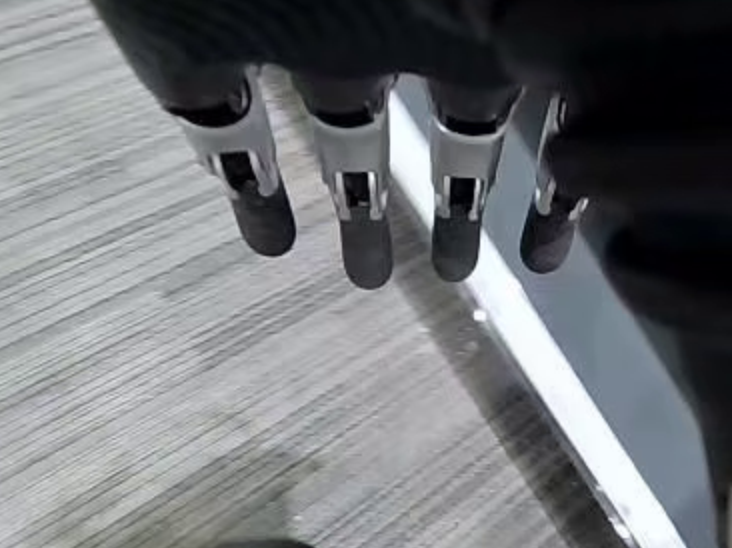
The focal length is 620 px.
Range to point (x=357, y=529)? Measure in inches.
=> 20.0 inches.
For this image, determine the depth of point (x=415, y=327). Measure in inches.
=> 22.7 inches.
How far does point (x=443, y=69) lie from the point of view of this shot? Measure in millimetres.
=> 84 millimetres.
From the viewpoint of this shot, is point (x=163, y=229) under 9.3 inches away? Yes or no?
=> No.
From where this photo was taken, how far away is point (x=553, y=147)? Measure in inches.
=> 2.6 inches.
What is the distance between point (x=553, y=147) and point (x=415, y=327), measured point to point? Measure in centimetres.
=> 51.6 centimetres.
